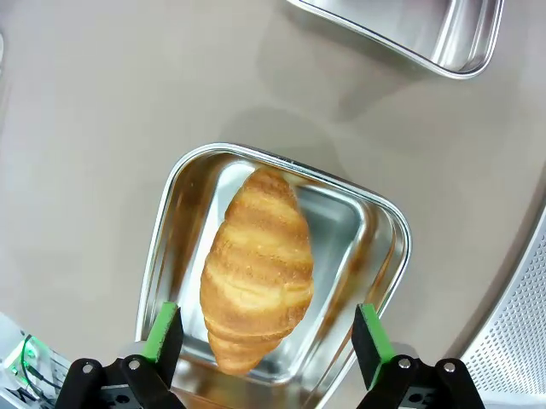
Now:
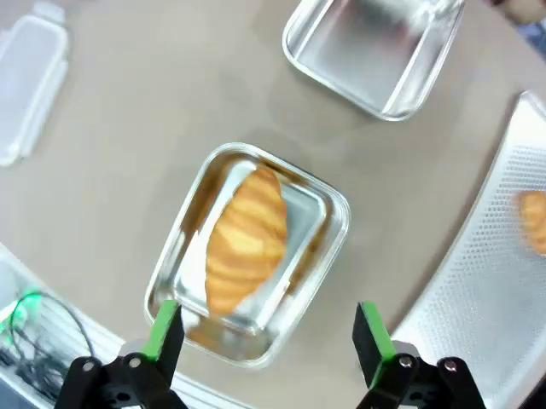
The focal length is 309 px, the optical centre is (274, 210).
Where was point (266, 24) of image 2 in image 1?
out of view
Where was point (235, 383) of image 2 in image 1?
out of view
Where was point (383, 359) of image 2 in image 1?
on the gripper
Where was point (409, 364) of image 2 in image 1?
on the gripper
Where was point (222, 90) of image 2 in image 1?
[186, 62]
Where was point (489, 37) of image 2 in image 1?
out of view
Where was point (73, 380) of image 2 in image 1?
on the gripper
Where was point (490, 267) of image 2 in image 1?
out of view
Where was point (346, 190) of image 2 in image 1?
[392, 183]
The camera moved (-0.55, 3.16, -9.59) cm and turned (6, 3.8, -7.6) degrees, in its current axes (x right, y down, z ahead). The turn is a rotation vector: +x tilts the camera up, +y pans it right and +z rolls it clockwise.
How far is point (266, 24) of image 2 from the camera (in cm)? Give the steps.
In image 1: out of view, so can't triangulate
Depth by eye: about 25.9 cm
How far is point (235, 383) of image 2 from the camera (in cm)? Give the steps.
In image 1: out of view, so can't triangulate
Depth by eye: about 33.5 cm
